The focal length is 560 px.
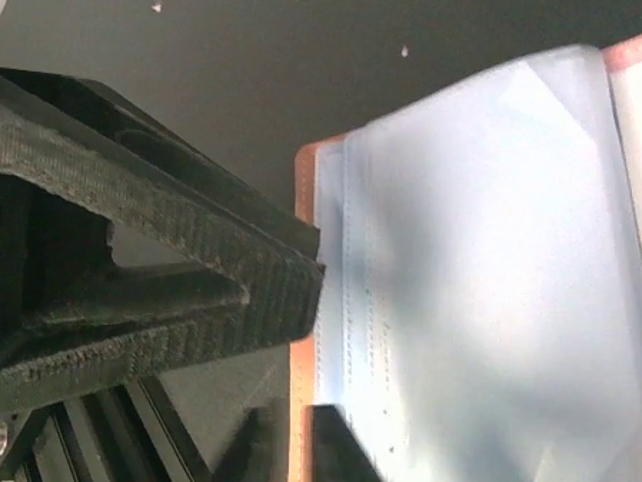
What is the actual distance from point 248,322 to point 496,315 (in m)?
0.049

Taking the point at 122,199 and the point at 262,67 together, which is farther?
the point at 262,67

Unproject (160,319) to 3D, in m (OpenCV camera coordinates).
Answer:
(-0.030, 0.015, 0.104)

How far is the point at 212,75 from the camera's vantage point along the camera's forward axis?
0.742 feet

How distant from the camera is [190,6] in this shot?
250mm

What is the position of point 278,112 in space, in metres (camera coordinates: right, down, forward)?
(-0.015, -0.045, 0.195)

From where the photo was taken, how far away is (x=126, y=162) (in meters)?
0.094

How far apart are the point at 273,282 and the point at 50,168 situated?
1.72 inches

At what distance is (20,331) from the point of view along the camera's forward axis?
0.345ft

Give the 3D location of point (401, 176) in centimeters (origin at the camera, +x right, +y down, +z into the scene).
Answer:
(1.9, -1.6, 13.9)

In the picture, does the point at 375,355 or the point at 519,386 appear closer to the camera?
the point at 519,386

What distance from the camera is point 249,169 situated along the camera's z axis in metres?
0.197

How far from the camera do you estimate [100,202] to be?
0.092 metres

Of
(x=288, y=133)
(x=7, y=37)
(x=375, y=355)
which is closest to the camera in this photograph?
(x=375, y=355)

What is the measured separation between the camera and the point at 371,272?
13.9cm

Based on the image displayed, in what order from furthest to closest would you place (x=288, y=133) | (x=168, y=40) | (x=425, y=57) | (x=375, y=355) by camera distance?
1. (x=168, y=40)
2. (x=288, y=133)
3. (x=425, y=57)
4. (x=375, y=355)

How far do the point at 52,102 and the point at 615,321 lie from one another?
0.130m

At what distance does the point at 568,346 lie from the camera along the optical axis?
0.341 feet

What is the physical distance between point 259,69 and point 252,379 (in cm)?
11.3

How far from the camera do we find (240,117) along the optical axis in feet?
0.681

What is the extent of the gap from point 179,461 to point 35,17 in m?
0.347

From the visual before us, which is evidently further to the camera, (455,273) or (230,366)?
(230,366)

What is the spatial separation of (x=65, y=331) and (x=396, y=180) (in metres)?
0.083
